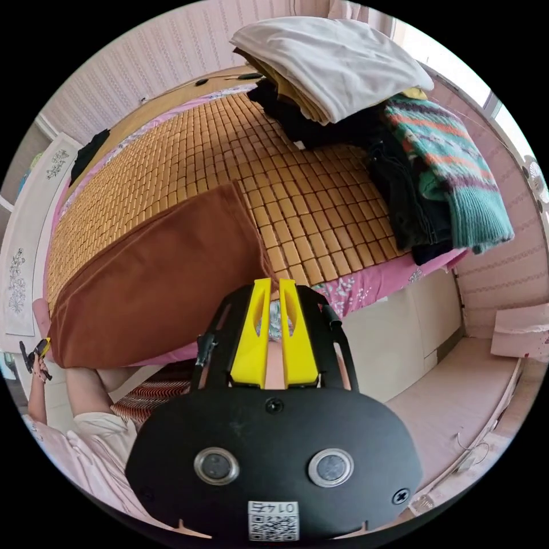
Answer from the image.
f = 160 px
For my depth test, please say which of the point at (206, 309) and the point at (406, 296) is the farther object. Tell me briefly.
The point at (406, 296) is more distant.
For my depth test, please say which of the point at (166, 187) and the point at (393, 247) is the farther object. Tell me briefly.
The point at (166, 187) is more distant.
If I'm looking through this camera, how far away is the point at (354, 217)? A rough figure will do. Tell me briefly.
I'd say 278 mm.
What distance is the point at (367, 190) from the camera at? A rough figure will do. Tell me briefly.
The point at (367, 190) sits about 284 mm away.
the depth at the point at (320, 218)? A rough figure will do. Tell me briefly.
281 mm or so.
